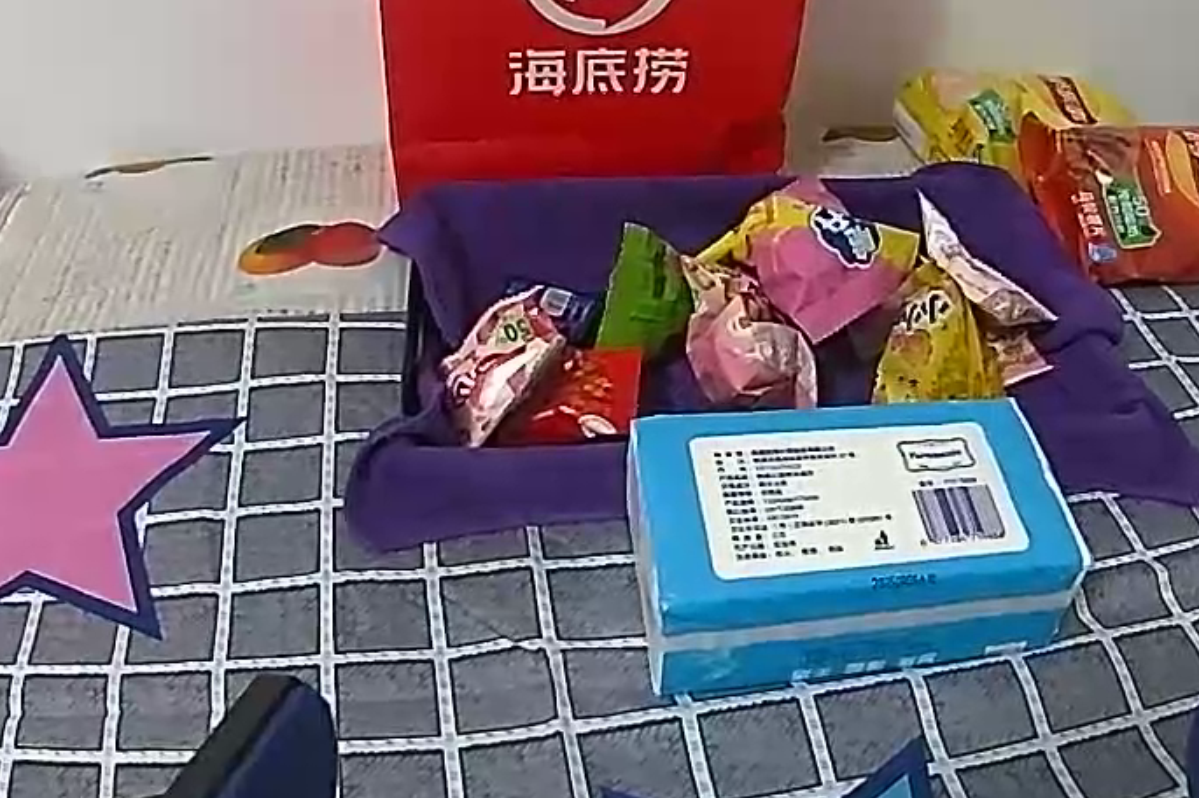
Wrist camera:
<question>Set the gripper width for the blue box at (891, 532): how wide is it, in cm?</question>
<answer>about 9.9 centimeters</answer>
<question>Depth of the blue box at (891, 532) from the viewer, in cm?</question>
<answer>about 36.9 centimeters</answer>
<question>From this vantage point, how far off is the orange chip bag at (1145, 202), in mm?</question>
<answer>about 598 millimeters</answer>
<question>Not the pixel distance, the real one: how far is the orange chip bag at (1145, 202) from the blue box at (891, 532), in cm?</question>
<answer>about 33.2 centimeters</answer>
